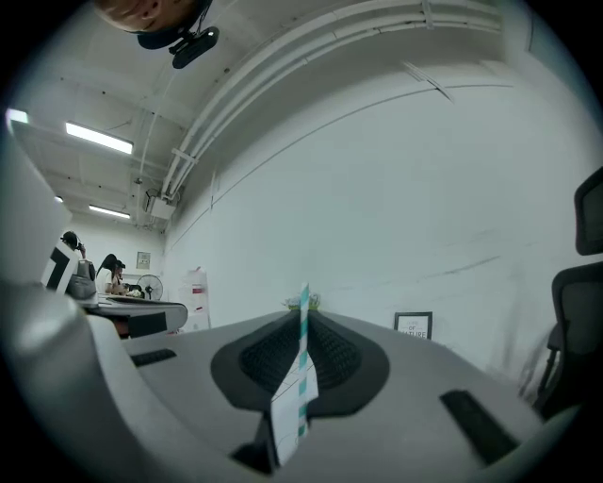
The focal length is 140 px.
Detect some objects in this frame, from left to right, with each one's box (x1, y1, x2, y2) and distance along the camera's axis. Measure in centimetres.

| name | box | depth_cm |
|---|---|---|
| green plant | [283, 292, 320, 310] | 70.2 |
| black framed sign | [394, 312, 432, 340] | 44.1 |

